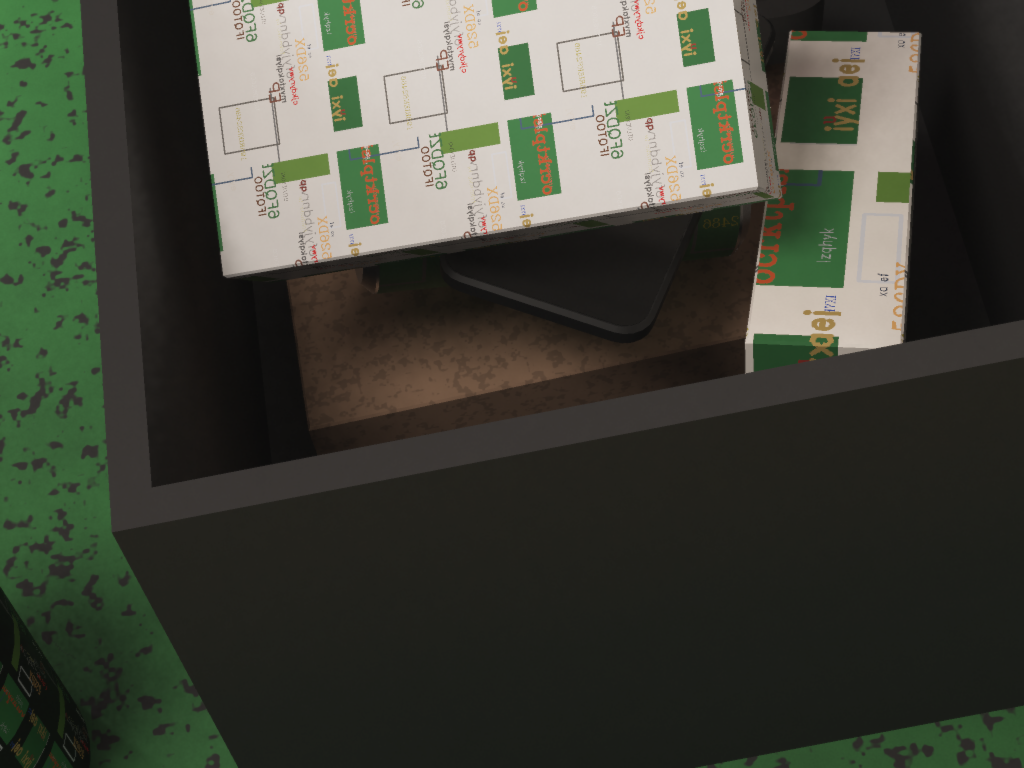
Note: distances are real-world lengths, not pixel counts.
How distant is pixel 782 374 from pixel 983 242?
267mm

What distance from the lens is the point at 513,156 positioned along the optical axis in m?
0.700

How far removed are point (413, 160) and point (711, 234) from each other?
0.128 meters

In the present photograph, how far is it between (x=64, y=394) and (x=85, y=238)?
0.077 meters

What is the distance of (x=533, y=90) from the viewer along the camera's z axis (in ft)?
2.291

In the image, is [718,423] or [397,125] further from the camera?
[397,125]

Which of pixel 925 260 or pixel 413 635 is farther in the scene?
pixel 925 260

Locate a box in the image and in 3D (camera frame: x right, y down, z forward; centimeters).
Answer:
(838, 200), at (10.5, -5.9, 74.4)

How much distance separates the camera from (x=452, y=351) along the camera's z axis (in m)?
0.816

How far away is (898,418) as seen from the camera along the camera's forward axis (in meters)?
0.626

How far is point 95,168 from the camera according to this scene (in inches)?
26.96

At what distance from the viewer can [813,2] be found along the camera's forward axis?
33.78 inches

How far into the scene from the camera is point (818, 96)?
2.602 ft

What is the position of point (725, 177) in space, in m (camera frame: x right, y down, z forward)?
(0.063, -0.061, 0.680)

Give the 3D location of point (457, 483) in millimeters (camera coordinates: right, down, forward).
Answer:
(-15, 27, 620)

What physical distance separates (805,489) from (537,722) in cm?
14.6

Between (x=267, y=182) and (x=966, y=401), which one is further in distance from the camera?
(x=267, y=182)

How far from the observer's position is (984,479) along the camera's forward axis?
661 mm
